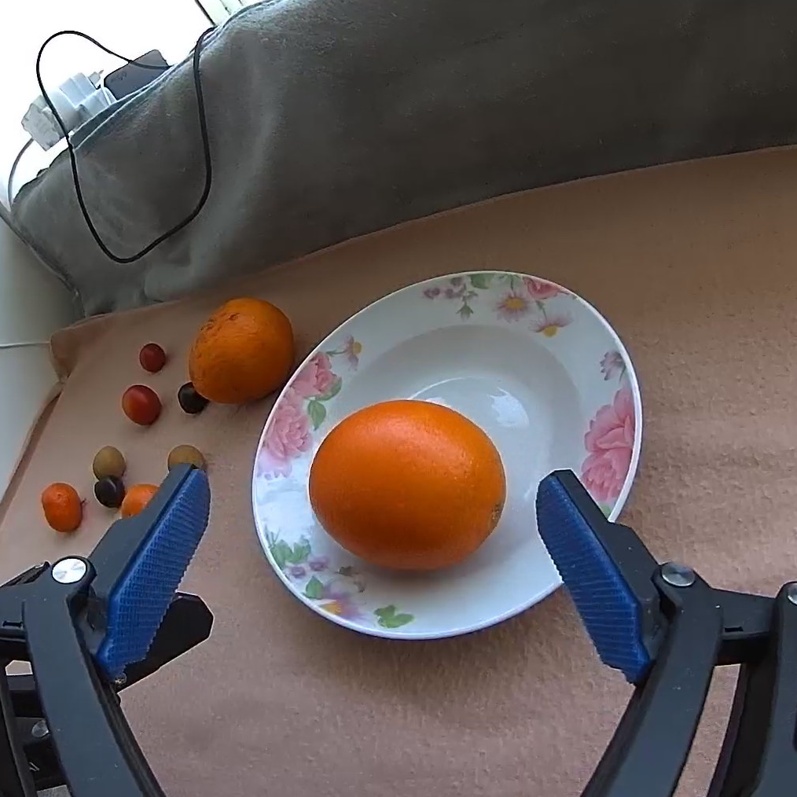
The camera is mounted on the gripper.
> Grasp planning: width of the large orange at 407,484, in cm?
7.1
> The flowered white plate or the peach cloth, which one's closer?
peach cloth
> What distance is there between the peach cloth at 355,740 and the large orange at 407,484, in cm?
11.4
